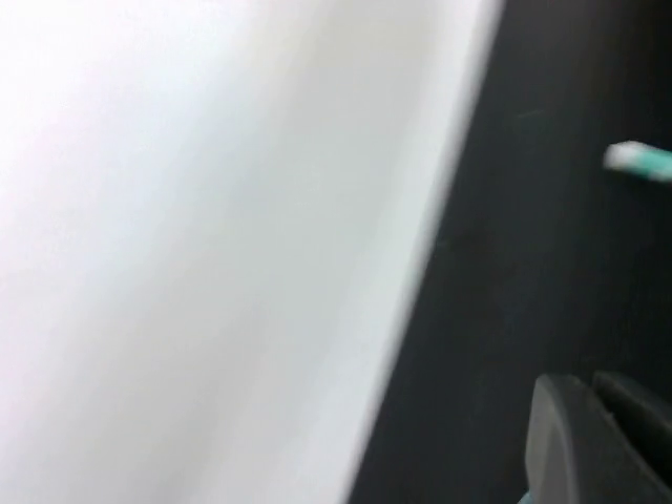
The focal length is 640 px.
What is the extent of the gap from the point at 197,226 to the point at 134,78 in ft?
0.293

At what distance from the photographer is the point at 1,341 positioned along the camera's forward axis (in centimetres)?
32.6

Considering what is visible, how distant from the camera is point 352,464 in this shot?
1.674 feet

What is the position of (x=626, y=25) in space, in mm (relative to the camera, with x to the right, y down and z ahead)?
(267, -216, 598)

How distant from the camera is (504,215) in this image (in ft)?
1.839

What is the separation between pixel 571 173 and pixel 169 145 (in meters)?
0.355

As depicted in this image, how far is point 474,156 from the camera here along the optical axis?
0.591 m

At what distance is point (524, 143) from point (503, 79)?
0.077 m

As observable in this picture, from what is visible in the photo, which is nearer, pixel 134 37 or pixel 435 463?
pixel 134 37

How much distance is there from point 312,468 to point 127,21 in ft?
1.091

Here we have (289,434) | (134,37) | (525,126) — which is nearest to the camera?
(134,37)

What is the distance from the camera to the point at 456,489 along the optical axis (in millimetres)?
485

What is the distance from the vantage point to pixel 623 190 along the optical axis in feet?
1.777

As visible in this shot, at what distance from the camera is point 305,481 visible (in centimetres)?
48.1

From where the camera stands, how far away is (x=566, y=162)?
56.3cm

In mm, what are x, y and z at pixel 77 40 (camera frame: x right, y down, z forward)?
(-138, -115, 340)

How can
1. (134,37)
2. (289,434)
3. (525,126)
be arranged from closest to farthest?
(134,37), (289,434), (525,126)

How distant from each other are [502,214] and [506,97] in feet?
0.406

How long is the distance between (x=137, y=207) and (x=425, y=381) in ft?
0.921

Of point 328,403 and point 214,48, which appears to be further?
point 328,403

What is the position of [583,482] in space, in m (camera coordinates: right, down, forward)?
(0.030, 0.028, 0.080)

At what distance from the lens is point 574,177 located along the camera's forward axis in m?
0.556
